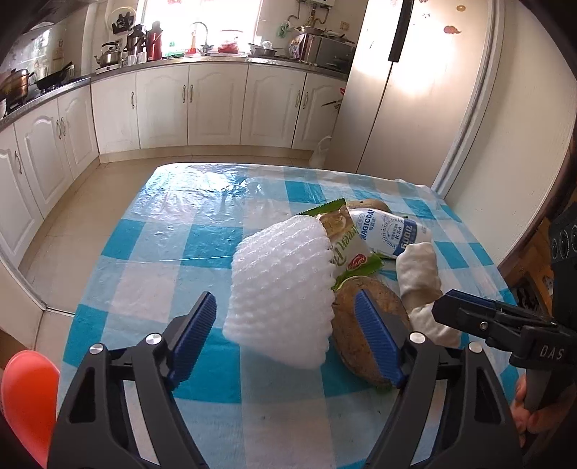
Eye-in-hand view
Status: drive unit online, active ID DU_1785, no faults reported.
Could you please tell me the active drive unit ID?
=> DU_1785
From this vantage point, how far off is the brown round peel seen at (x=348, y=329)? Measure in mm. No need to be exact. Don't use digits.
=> One hundred forty-five millimetres.
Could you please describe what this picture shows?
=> A black gripper reaches toward a table with a blue-and-white checked cover, where a white bubbly-textured item, a green wrapper and other objects are grouped together in a kitchen.
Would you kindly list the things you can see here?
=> I can see a table with a checked cover, a white bubbly-textured item, a green wrapper, a brown round object, a white and blue item, cabinets, a fridge and a black gripper.
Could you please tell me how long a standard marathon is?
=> About 42.2 kilometres.
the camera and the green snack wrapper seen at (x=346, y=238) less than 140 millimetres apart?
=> No.
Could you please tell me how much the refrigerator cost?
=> I can't tell from the photo.
